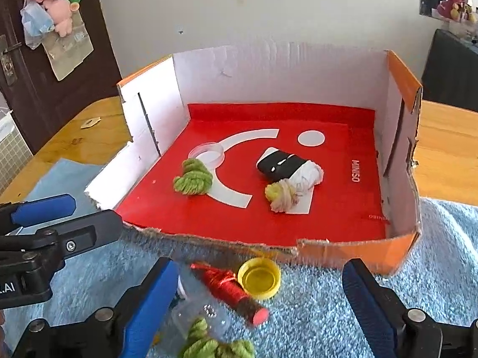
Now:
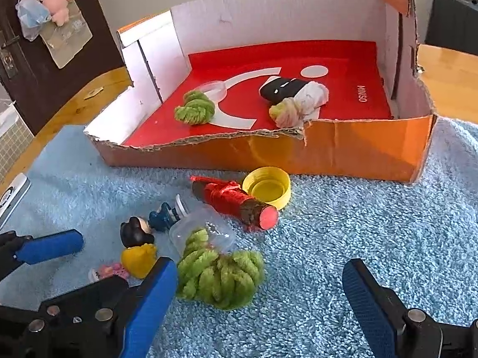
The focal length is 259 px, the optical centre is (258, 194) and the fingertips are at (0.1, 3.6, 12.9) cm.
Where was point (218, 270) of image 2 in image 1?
[219, 356]
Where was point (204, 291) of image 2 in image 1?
out of view
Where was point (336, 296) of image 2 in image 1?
out of view
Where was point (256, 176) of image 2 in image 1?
[250, 264]
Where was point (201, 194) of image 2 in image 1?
[199, 277]
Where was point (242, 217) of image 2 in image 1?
[237, 311]
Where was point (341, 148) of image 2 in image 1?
[329, 256]
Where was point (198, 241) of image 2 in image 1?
[199, 330]
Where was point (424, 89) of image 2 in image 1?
[415, 193]
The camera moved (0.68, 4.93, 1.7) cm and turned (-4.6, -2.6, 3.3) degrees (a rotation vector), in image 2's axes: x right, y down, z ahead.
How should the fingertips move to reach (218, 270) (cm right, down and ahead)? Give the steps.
Match in image 1: (219, 356)
Lens distortion: too large to triangulate
Depth ≈ 11.8 cm
Right of the camera ≈ -1.9 cm
Down from the camera ≈ 3.6 cm
From the fingertips = (right, down, depth) - fingertips = (-1.9, 3.6, 11.8) - (0.1, 3.6, 12.9) = (-2.0, 0.0, -1.1) cm
Between the fingers? maybe
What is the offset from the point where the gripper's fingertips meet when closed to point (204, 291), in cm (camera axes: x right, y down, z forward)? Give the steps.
Match in image 1: out of view, so can't triangulate
Depth ≈ 11.5 cm
Right of the camera ≈ -2.6 cm
Down from the camera ≈ 4.6 cm
From the fingertips = (right, down, depth) - fingertips = (-2.6, 4.6, 11.5) - (0.1, 3.6, 12.9) = (-2.7, 1.0, -1.4) cm
Between the fingers? maybe
